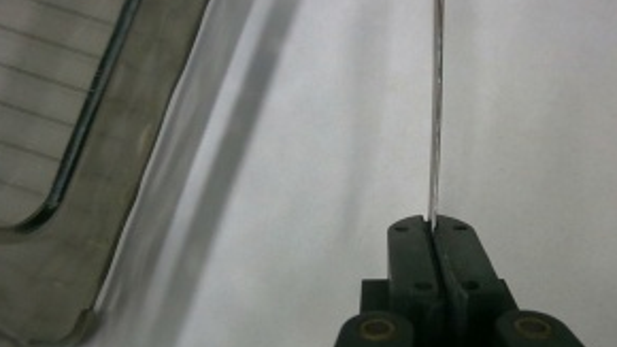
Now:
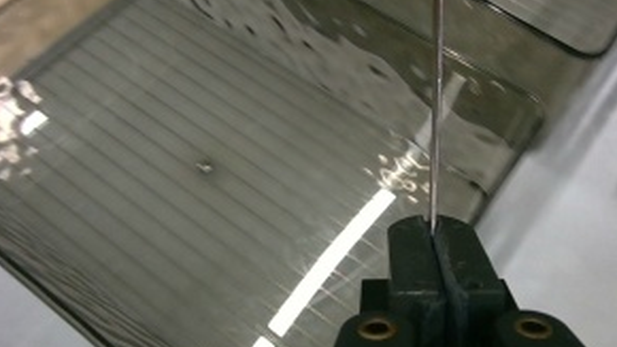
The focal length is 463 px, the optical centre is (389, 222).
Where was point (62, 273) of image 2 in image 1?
out of view
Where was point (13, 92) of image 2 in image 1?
out of view
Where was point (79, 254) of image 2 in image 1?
out of view
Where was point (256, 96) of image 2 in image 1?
out of view
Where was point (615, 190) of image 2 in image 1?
out of view
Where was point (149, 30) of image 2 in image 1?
out of view
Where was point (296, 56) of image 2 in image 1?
out of view
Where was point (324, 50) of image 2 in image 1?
out of view
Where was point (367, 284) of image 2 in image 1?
on the gripper
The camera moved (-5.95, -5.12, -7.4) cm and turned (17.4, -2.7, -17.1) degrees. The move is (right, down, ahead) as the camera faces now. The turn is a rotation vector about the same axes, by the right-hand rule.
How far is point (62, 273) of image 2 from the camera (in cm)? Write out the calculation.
Match in image 1: out of view, so can't triangulate
Depth: about 19.8 cm
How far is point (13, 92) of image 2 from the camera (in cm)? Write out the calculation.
Match in image 1: out of view, so can't triangulate
Depth: about 24.9 cm
